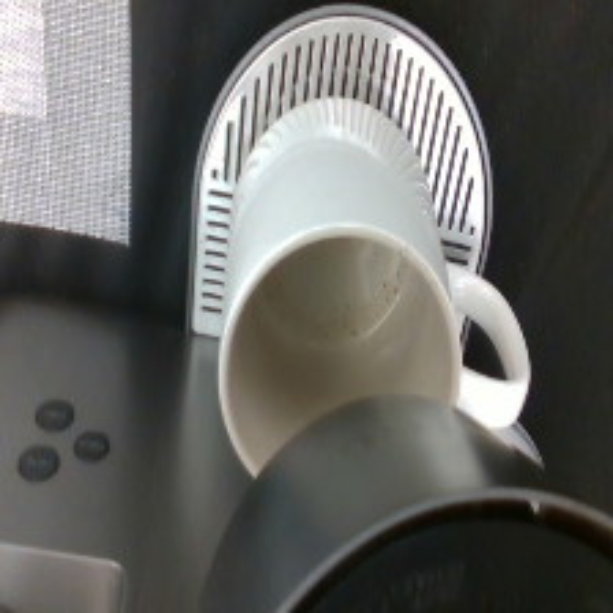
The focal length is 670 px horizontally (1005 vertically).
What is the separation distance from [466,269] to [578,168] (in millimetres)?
69

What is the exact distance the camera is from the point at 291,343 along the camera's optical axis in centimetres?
34.2

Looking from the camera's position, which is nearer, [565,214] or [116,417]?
[116,417]

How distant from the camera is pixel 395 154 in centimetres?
30.2

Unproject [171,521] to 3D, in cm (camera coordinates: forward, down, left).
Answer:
(27.7, 5.9, 6.0)

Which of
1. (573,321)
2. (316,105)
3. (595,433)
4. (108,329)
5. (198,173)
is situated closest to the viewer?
(316,105)

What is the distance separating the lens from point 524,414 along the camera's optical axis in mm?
405

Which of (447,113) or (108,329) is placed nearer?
(447,113)

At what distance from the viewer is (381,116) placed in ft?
1.002

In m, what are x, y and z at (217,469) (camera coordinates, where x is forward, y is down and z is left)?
(0.300, 0.048, 0.044)

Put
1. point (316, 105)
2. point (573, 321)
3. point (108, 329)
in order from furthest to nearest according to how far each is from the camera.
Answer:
point (573, 321), point (108, 329), point (316, 105)

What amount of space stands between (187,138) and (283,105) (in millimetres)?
59

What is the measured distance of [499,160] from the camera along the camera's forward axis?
35.0 centimetres

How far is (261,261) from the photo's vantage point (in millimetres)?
247

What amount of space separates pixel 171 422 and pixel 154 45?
122 millimetres

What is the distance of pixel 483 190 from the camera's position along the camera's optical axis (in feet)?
1.090

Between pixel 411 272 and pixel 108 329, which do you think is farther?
pixel 108 329

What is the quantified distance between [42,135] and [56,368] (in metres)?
0.081

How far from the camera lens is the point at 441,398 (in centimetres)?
27.5

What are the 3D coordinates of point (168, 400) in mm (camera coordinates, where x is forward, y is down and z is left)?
(324, 30, 71)

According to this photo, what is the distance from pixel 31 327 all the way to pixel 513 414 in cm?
23.6

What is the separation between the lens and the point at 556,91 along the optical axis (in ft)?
1.111

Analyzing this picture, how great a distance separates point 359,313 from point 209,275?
0.079m
